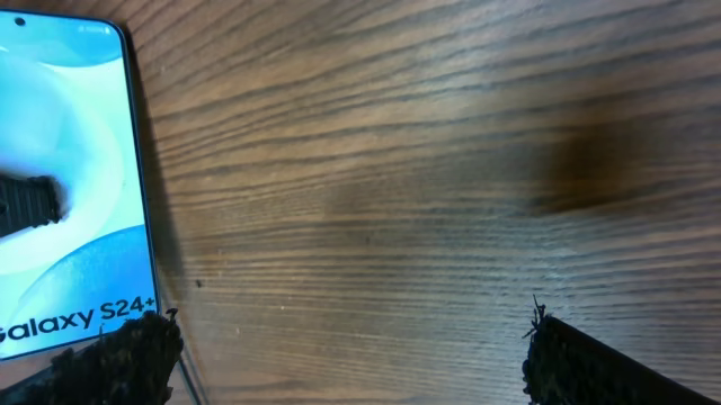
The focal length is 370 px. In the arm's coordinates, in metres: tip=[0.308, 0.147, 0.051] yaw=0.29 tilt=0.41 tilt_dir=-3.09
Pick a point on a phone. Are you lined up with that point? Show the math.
Phone: at (76, 262)
Where the gripper would land: (417, 241)
Offset right in the image ≈ -0.161 m
Offset up in the image ≈ -0.024 m
Image right, in the arm's axes = (cos(yaw), sin(yaw)) = (cos(0.29), sin(0.29)) = (0.958, 0.286)
Image up, in the arm's axes = (-sin(yaw), cos(yaw)) = (-0.286, 0.958)
Move = offset right × image right + offset up × image up = -0.161 × (0.958, 0.286) + (-0.024) × (-0.286, 0.958) = (-0.147, -0.069) m
New position = tip + move = (0.308, 0.147) + (-0.147, -0.069) = (0.161, 0.078) m
Length of the move = √((-0.147)² + (-0.069)²) = 0.162 m
Lined up (within 0.02 m)? 0.162 ≥ 0.02, so no
